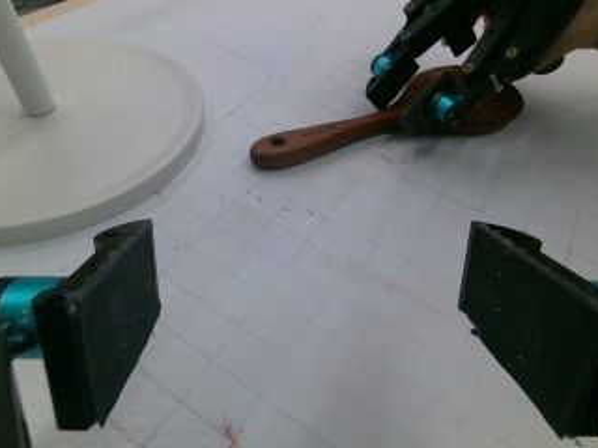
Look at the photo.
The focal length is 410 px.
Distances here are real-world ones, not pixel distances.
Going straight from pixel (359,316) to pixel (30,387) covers 0.138 m.
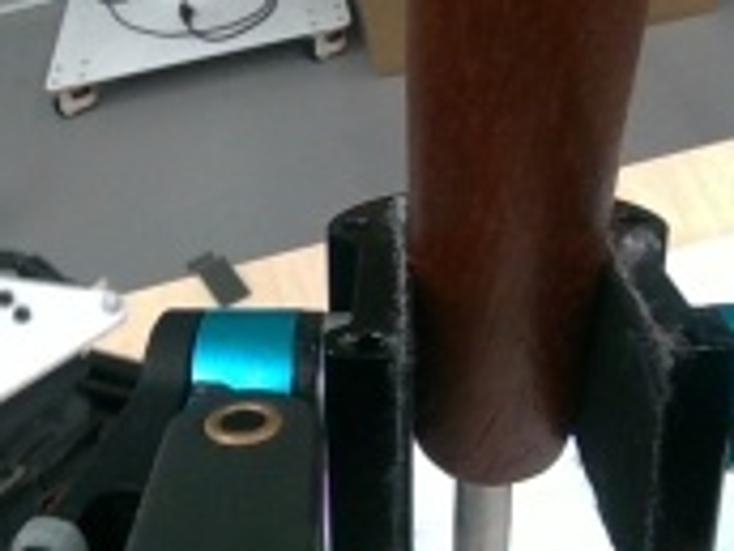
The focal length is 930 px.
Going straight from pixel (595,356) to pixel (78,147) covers 1.943 m.
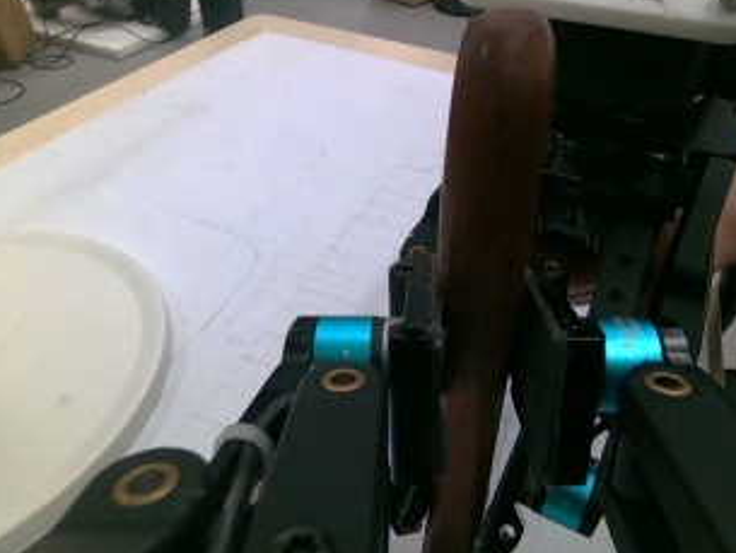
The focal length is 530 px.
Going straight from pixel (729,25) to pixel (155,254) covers 0.328 m.
